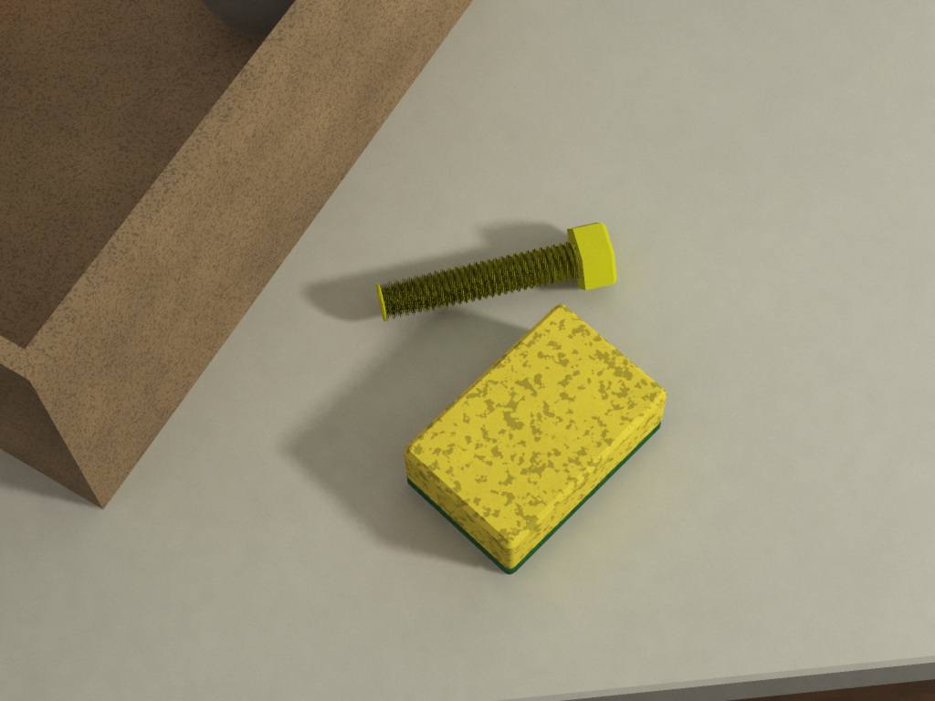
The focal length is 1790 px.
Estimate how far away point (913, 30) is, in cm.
77.7
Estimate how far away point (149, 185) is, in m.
0.75
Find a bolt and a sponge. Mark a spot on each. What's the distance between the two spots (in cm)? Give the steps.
Bolt: pixel (508, 274), depth ≈ 70.7 cm
Sponge: pixel (534, 437), depth ≈ 66.3 cm
Difference in the image plane ≈ 6.3 cm
Depth difference = 70.7 − 66.3 = 4.4 cm
Distance = √(difference in the image plane² + depth difference²) = √(6.3² + 4.4²) = 7.7 cm
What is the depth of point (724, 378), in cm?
70.7
